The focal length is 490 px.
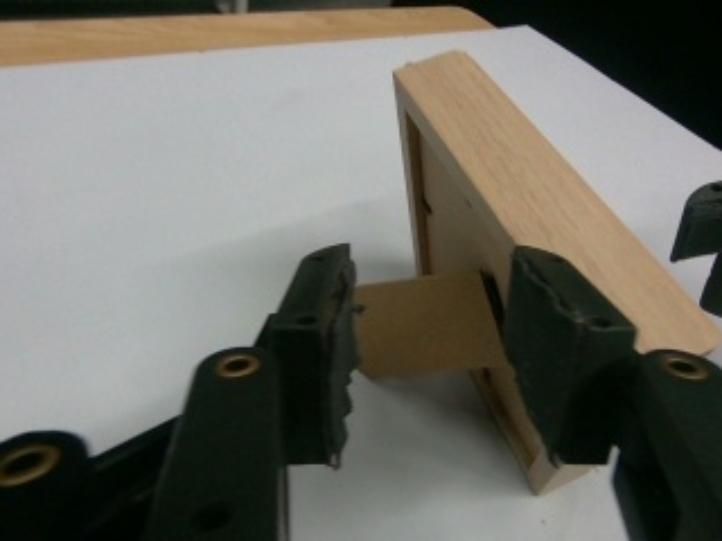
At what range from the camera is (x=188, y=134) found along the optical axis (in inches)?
11.58

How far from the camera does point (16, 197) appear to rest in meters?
0.23

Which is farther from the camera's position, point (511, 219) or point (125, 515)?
point (511, 219)

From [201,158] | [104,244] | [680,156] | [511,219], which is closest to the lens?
[511,219]

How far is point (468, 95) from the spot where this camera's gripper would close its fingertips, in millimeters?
72

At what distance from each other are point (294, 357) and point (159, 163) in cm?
23.1

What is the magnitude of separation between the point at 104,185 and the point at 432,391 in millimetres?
189

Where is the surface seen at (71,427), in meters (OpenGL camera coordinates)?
(-0.100, -0.054, -0.173)

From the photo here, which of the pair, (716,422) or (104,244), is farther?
(104,244)

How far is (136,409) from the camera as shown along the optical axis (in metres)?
0.18

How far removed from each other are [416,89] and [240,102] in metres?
0.20

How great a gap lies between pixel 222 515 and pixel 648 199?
1.331 ft

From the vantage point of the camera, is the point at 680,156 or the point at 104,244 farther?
the point at 680,156

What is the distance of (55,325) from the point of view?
19.6cm

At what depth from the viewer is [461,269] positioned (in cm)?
19.0

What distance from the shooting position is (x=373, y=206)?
288 mm

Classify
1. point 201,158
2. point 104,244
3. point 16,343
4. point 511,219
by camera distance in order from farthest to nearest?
point 201,158 > point 104,244 > point 16,343 > point 511,219

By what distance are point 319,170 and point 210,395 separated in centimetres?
24.5

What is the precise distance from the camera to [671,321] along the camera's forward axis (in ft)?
0.29

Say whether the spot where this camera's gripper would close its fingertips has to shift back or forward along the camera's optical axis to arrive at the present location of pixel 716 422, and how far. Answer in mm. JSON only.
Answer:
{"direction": "back", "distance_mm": 54}

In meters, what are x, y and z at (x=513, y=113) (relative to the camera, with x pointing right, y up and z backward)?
(0.046, 0.047, -0.145)

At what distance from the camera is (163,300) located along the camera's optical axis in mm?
215

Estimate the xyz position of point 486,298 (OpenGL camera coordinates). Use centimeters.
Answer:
(4.4, -1.0, -17.0)

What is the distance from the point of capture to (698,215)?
0.466 feet

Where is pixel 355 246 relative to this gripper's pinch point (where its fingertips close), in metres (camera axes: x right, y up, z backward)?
(-0.018, 0.015, -0.152)

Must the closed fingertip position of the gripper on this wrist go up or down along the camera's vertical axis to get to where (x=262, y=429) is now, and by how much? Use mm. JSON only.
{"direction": "down", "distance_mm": 17}

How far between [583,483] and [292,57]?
34.9cm
